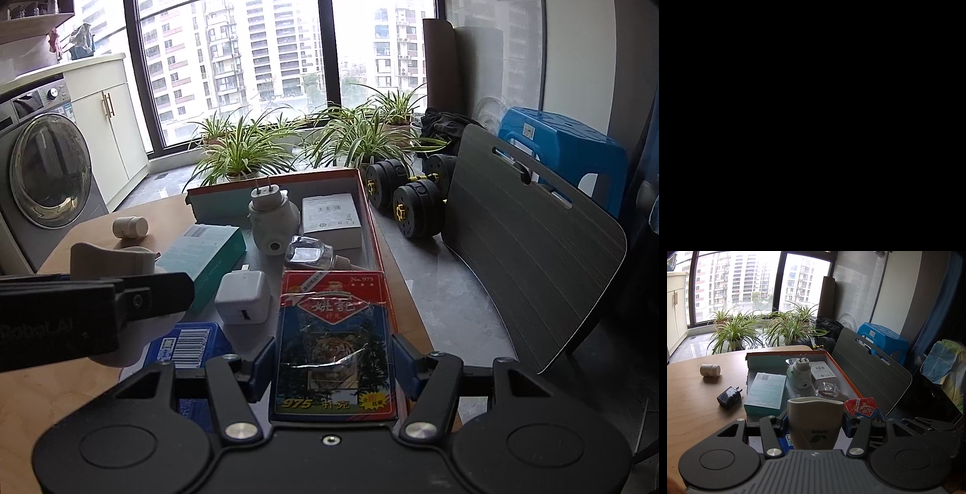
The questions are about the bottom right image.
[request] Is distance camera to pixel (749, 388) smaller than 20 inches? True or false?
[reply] true
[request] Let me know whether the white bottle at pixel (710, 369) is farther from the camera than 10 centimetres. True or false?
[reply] true
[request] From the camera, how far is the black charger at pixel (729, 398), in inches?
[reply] About 9.5 inches.
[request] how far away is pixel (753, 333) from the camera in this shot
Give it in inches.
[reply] About 43.1 inches.
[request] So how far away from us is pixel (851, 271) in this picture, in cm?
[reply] 126.1 centimetres.
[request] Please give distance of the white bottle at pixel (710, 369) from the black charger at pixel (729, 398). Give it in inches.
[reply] The distance is about 4.9 inches.
